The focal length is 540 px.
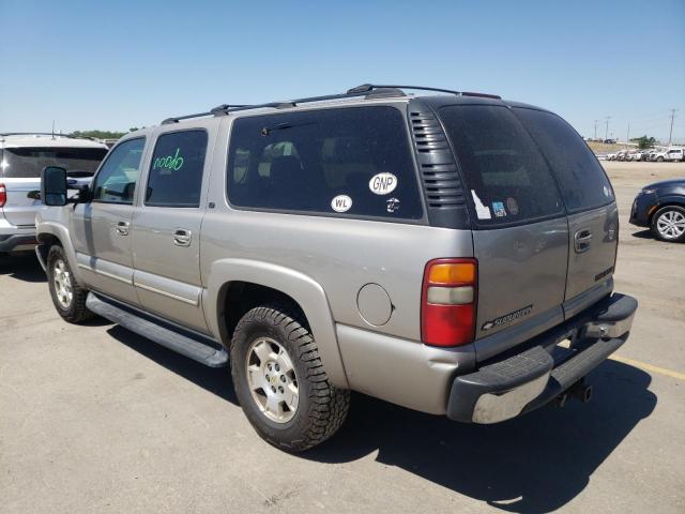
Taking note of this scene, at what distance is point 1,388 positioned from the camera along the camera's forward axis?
157 inches

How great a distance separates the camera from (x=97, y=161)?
8.05 meters

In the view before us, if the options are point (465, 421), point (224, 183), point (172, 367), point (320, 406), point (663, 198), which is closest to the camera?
point (465, 421)

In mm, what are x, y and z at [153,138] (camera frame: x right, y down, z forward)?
(-1441, -902, 4094)

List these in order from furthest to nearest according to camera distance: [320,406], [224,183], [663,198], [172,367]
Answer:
[663,198] > [172,367] > [224,183] > [320,406]

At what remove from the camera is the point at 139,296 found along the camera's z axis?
13.5 ft

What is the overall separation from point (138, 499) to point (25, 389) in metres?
1.84

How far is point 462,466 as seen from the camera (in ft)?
9.75

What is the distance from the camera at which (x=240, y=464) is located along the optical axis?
2.99 m

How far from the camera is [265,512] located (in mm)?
2588

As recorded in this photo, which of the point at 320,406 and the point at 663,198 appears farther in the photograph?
the point at 663,198

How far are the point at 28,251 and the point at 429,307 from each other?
264 inches

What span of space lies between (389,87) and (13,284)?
6.49 meters

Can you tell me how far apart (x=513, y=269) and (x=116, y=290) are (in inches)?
129

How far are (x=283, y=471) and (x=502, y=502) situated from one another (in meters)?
1.15

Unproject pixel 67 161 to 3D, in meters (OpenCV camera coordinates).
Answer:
(-3.93, -1.37, 7.68)

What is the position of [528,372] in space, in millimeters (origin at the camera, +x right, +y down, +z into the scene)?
(829, 514, 2396)

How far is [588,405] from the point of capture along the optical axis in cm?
365

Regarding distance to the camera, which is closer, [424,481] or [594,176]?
[424,481]

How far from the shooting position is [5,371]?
14.1ft

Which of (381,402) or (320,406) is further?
(381,402)

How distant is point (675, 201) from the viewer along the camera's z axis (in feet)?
31.5

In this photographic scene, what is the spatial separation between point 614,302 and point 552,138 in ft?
3.77
